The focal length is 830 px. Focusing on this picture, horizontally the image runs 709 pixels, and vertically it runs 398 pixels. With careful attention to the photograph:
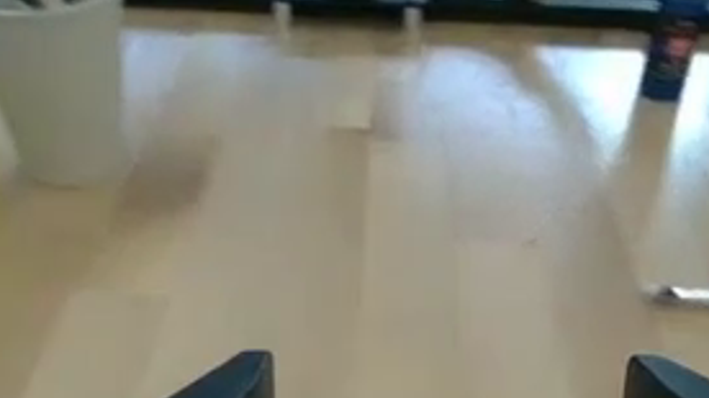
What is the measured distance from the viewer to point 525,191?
48.8cm

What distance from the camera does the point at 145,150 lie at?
1.688ft

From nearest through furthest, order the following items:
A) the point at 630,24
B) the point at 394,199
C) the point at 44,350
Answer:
1. the point at 44,350
2. the point at 394,199
3. the point at 630,24

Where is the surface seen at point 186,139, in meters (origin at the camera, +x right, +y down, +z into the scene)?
(-0.105, -0.036, 0.525)

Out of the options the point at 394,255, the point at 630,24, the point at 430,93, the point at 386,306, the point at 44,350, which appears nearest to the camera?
the point at 44,350

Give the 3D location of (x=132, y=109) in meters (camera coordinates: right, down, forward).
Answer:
(-0.147, -0.059, 0.559)

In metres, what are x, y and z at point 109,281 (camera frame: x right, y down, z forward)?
(-0.121, 0.041, 0.409)

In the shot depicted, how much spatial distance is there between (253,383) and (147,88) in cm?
51.8

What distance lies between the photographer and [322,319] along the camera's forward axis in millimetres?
390

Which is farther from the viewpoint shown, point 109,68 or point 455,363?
point 109,68

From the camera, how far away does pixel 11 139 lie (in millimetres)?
472

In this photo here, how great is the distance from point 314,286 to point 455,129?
0.185 metres

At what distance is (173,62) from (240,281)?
0.260 meters

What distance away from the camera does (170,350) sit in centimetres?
37.1

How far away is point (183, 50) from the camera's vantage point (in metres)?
0.640

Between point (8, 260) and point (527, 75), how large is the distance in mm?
383

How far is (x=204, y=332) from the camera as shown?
0.381 metres

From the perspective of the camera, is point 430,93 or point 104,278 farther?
point 430,93

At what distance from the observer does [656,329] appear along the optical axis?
0.391 m

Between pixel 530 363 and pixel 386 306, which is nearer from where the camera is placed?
pixel 530 363

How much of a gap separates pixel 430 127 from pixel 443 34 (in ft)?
0.516

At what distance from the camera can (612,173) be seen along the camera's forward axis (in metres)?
0.508

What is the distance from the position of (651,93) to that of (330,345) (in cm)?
34.2
